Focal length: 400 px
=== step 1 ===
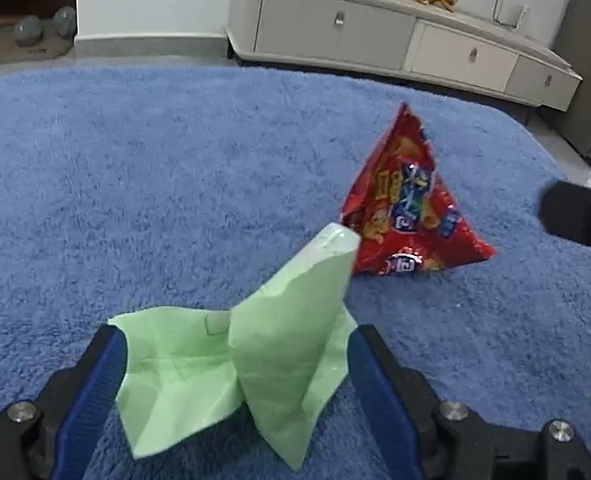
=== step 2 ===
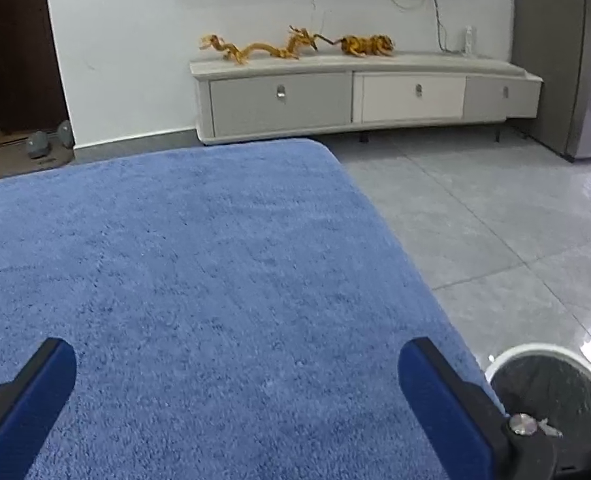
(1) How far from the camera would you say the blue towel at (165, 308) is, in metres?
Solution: About 0.309 m
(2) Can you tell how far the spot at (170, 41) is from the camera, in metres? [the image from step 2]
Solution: About 1.504 m
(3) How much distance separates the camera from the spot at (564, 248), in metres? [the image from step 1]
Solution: About 0.259 m
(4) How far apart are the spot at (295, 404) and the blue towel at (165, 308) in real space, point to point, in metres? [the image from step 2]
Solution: About 0.136 m
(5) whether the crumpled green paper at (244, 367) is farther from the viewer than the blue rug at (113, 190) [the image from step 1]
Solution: No
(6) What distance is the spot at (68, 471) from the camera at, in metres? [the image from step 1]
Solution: About 0.061 m
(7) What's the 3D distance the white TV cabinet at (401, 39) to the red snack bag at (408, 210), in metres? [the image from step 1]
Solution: About 1.389 m
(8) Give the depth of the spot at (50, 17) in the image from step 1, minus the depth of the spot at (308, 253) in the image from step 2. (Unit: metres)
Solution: 1.303 m
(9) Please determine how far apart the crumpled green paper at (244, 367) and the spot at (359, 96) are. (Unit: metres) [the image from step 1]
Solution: About 0.293 m
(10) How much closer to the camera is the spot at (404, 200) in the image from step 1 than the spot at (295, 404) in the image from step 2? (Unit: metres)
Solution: 0.055 m
